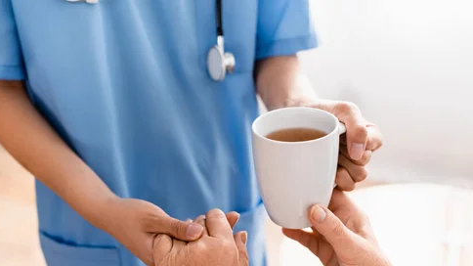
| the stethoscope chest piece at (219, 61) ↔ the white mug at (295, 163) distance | 177 mm |
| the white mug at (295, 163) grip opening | 85 mm |
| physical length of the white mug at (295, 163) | 123 mm |
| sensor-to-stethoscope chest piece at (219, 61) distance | 986 mm |
